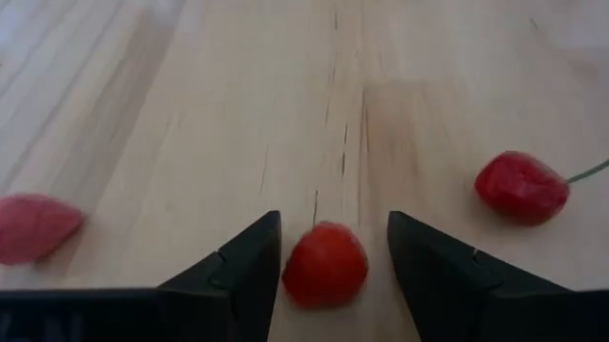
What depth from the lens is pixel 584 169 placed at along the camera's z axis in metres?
0.117

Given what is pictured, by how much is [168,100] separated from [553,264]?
7.00 inches

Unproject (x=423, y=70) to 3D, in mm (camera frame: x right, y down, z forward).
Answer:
(59, -49, 153)

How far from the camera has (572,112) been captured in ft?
0.430

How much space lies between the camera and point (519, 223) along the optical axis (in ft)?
0.357

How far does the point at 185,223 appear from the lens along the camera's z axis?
0.123 metres

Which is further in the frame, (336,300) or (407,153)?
(407,153)

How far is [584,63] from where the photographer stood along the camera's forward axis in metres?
0.145

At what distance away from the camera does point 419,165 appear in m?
0.126

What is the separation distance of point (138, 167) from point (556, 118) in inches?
7.24

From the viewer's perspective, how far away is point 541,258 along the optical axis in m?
0.102

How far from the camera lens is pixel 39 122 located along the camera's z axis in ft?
0.538

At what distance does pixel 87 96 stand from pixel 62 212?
3.10 inches

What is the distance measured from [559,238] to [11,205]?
0.192 meters

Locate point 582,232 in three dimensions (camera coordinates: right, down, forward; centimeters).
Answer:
(9.5, 2.1, 10.5)

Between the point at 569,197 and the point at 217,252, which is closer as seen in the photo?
the point at 217,252
